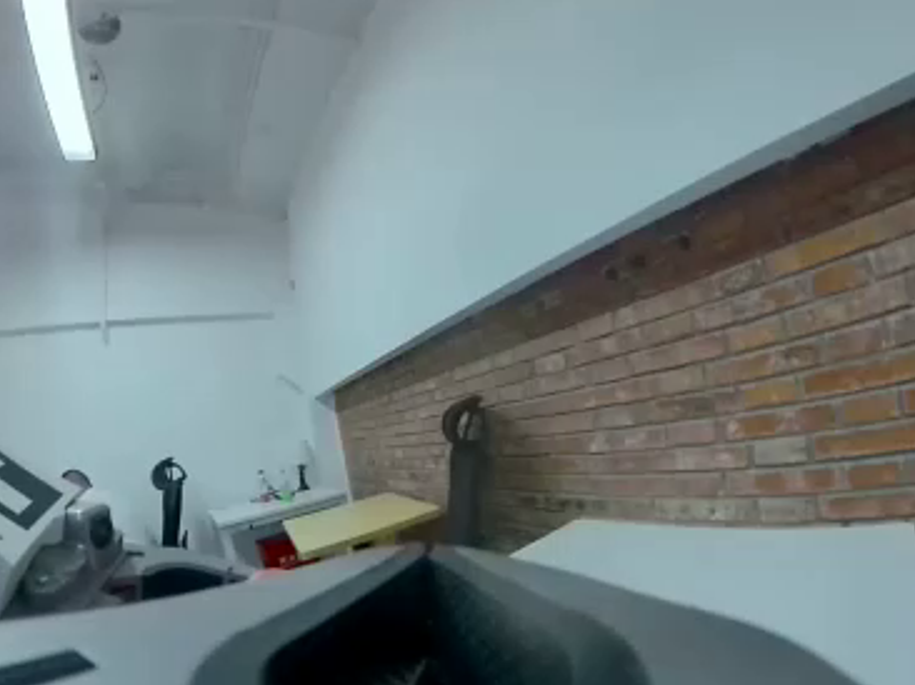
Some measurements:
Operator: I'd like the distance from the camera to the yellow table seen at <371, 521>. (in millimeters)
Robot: 1399
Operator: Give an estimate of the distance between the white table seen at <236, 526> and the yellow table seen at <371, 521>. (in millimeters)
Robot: 766
